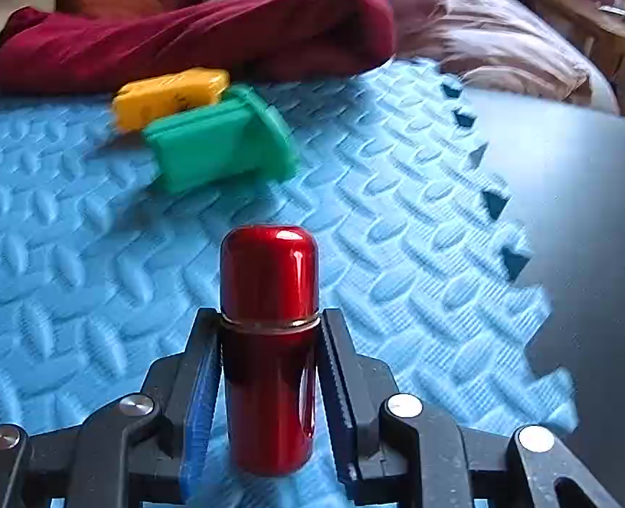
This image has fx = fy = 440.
Relative to the camera, is pixel <505, 42> nearer than pixel <540, 179>? Write 1 for yes and 0 for no. 0
closest to cam between pixel <284, 370> and pixel <158, 178>? Reply in plain English. Pixel <284, 370> is closer to the camera.
Depth reading at pixel <165, 428> in cm? Reply in plain English. I'd say 8 centimeters.
Find the depth of pixel <7, 250>. Measure in cm. Reply in plain English. Somewhere near 17 centimeters.
Give me the range from the camera to pixel <190, 46>. Measure in cm. Reply in plain English. 27 centimeters from the camera.
Roughly how far is pixel <284, 370> from pixel <165, 428> in the actual scene in cm? Reply in plain English. I'd say 4 centimeters.
